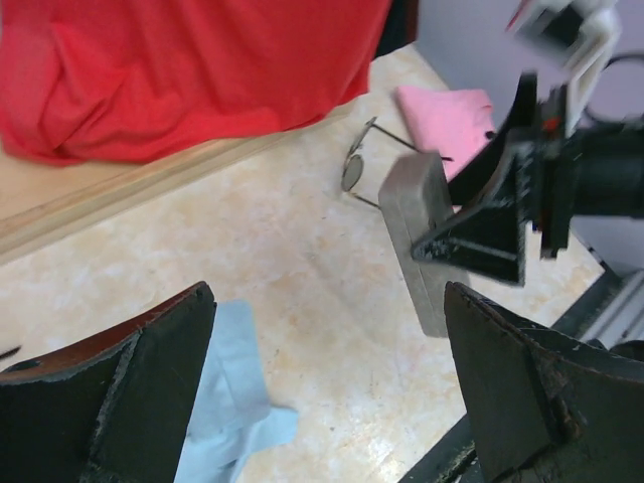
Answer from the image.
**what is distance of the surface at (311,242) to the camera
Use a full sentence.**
In camera coordinates, the surface at (311,242) has a depth of 516 mm.

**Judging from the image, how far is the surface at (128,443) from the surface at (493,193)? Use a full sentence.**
The 3D distance between the surface at (128,443) and the surface at (493,193) comes to 206 mm.

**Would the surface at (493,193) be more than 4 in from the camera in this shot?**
yep

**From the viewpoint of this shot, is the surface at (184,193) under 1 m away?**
yep

